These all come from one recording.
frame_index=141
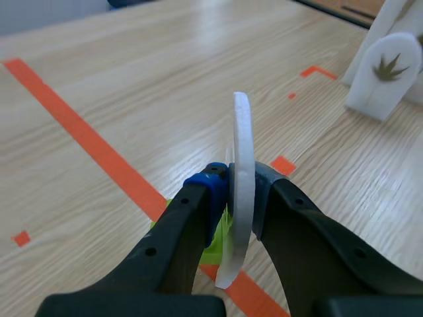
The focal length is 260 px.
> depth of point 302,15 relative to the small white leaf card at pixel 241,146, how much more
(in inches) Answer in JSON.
{"result_in": 15.8}
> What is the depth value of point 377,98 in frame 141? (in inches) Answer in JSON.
{"result_in": 11.8}
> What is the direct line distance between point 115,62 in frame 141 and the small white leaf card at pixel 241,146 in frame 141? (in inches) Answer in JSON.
{"result_in": 11.2}
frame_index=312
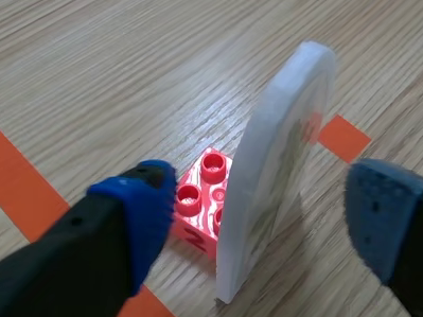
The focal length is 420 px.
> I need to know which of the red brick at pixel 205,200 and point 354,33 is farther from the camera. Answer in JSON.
{"result": "point 354,33"}
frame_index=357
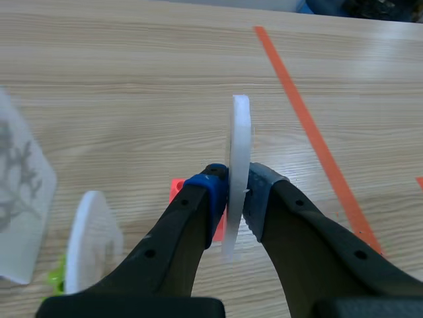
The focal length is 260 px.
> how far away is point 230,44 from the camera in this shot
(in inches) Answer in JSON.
{"result_in": 15.7}
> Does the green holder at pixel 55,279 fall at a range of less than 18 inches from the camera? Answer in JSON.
{"result": true}
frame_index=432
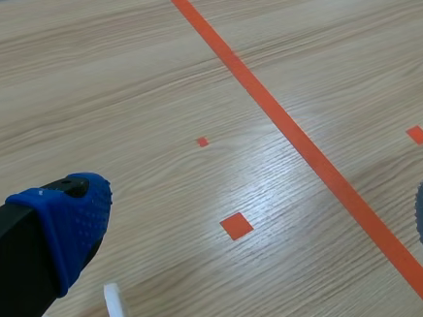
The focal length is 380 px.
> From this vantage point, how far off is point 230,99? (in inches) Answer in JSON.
{"result_in": 15.4}
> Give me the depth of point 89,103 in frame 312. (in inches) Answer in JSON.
{"result_in": 7.9}
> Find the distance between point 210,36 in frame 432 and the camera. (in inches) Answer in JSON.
{"result_in": 17.8}
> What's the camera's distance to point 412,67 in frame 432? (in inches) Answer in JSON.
{"result_in": 17.4}
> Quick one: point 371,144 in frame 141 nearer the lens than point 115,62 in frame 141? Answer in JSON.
{"result": true}
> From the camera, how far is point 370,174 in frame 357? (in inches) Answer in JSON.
{"result_in": 11.7}
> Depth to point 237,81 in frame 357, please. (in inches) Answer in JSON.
{"result_in": 13.8}
